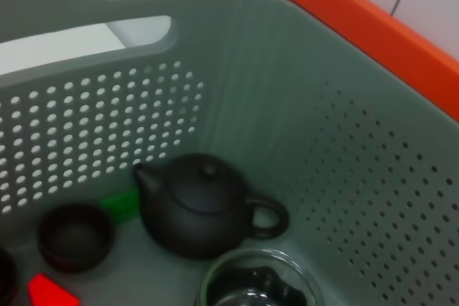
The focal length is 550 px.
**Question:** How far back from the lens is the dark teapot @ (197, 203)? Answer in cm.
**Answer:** It's 35.6 cm away.

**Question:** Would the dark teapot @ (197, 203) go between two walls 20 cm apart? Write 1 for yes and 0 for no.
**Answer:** 1

